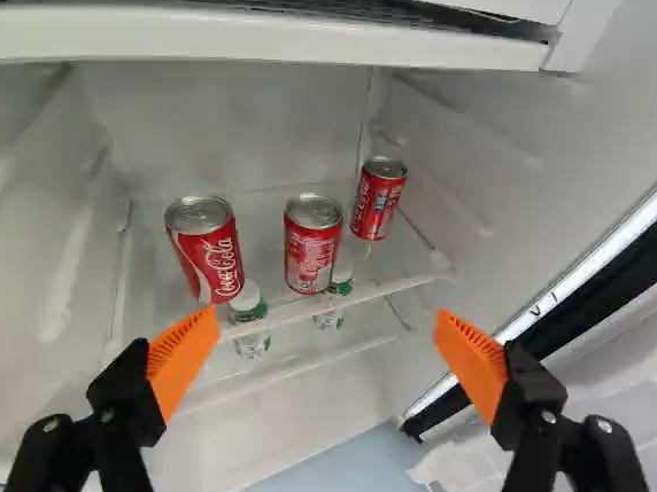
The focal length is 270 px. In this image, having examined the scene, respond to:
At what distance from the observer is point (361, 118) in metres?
0.458

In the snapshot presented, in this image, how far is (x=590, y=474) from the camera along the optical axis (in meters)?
0.089

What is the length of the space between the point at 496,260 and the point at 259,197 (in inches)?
14.24

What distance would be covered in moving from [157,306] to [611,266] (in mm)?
518

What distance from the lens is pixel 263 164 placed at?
0.444 meters

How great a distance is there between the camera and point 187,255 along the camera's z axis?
9.39 inches

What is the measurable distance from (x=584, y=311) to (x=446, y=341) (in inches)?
6.84

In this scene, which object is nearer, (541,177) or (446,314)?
(446,314)

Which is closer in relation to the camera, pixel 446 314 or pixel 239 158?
pixel 446 314

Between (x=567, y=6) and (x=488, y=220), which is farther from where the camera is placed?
(x=488, y=220)

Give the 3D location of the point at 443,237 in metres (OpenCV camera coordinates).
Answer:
(0.157, -0.010, 0.367)

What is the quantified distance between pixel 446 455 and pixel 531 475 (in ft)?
1.270

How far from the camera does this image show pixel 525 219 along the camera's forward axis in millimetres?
266

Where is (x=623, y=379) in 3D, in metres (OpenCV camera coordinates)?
(0.195, 0.088, 0.169)

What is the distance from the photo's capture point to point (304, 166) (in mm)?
474

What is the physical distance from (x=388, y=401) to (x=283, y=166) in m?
0.530

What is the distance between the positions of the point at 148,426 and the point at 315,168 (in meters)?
0.433

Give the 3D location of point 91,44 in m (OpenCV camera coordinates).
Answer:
(-0.089, -0.076, 0.102)

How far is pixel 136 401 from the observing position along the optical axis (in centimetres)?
10.3

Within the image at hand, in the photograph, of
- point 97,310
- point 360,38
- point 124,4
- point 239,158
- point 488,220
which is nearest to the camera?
point 124,4

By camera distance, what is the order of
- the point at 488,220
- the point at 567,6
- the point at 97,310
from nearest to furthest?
the point at 567,6 → the point at 97,310 → the point at 488,220

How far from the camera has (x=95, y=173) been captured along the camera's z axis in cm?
29.2

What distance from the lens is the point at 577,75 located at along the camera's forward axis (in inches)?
8.15
